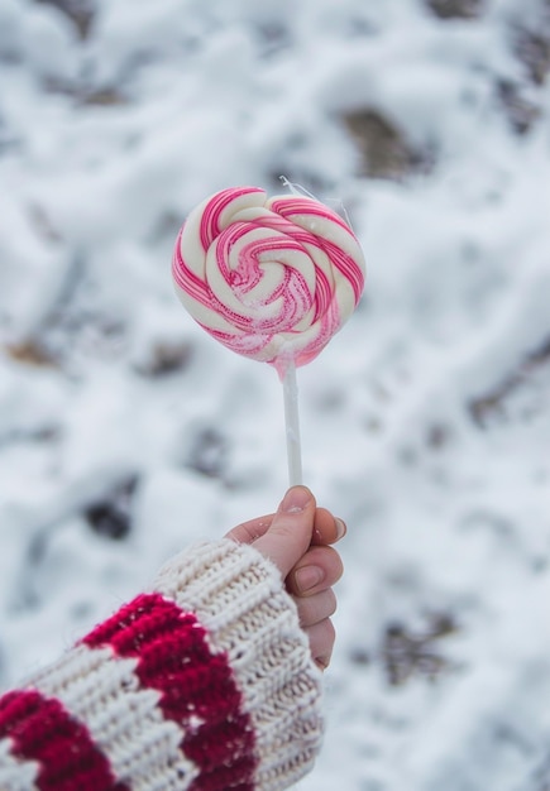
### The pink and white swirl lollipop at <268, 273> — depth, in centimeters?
It's about 49.7 cm away.

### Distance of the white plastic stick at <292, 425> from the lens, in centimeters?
The camera is 51.7 cm from the white plastic stick at <292, 425>.

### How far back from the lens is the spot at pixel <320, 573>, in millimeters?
Looks like 505 mm.

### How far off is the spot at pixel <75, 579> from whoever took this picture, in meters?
I'd say 0.683 m.

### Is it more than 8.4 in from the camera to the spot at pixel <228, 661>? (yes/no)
Yes.

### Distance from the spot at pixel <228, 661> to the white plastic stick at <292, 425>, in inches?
My estimate is 4.2 in.

